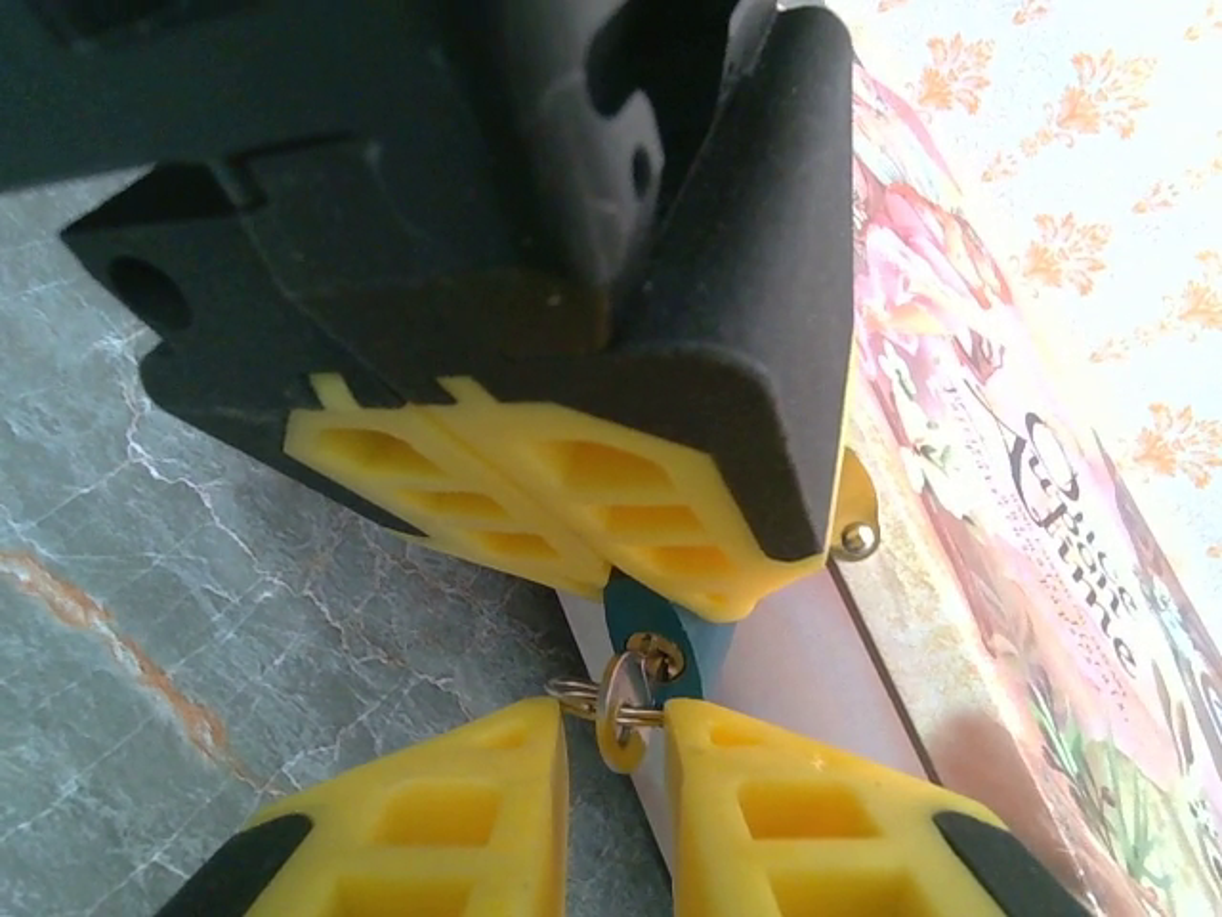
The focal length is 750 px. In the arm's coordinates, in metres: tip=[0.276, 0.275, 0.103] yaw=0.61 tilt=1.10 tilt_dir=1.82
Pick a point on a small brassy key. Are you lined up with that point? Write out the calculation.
Small brassy key: pixel (621, 703)
Spot straight below the gripper: (621, 733)
Gap right in the picture ≈ 0.000 m
Gap up in the picture ≈ 0.003 m
Picture right, in the arm's axes = (cos(yaw), sin(yaw)) = (cos(0.61), sin(0.61)) = (0.820, 0.573)
Picture up, in the arm's axes = (-sin(yaw), cos(yaw)) = (-0.573, 0.820)
Move = gap right · picture right + gap up · picture up = 0.000 · (0.820, 0.573) + 0.003 · (-0.573, 0.820) = (-0.002, 0.002) m
Goal = tip + move = (0.276, 0.275) + (-0.002, 0.002) = (0.274, 0.277) m
Length of the move = √((-0.002)² + 0.002²) = 0.003 m
Lined up (within 0.02 m)? 0.003 < 0.02, so yes
